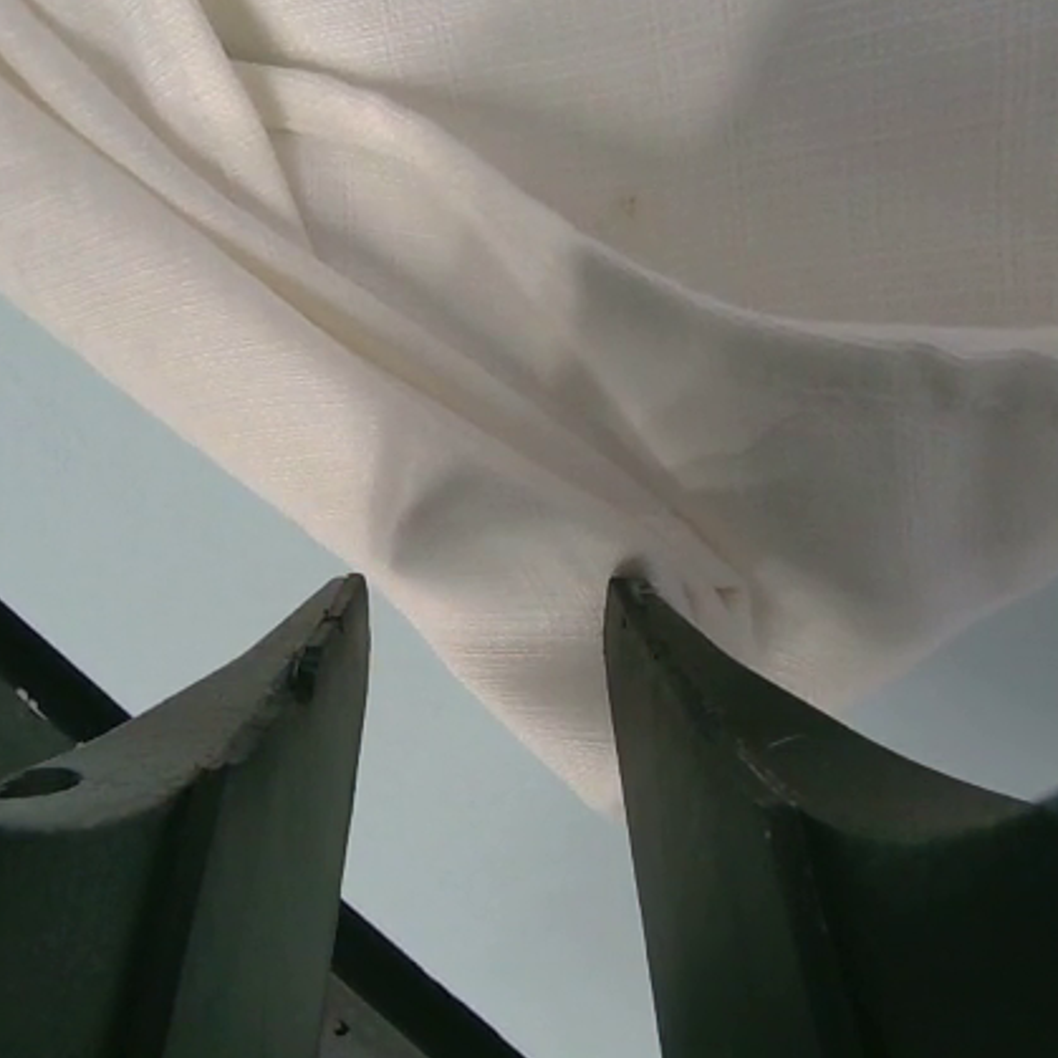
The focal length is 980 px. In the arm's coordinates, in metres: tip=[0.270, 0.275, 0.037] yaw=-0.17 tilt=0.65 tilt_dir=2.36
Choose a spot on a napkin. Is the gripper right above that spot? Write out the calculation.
Napkin: pixel (763, 175)
Where the gripper would land: (500, 560)
Error right in the image ≈ 0.030 m
Error up in the image ≈ 0.061 m
Image right, in the arm's axes = (cos(yaw), sin(yaw)) = (cos(-0.17), sin(-0.17)) = (0.986, -0.169)
Image up, in the arm's axes = (-sin(yaw), cos(yaw)) = (0.169, 0.986)
Move = error right × image right + error up × image up = 0.030 × (0.986, -0.169) + 0.061 × (0.169, 0.986) = (0.040, 0.055) m
New position = tip + move = (0.270, 0.275) + (0.040, 0.055) = (0.310, 0.330) m
Distance to move = √(0.040² + 0.055²) = 0.068 m
Lined up (within 0.02 m)? 0.068 ≥ 0.02, so no
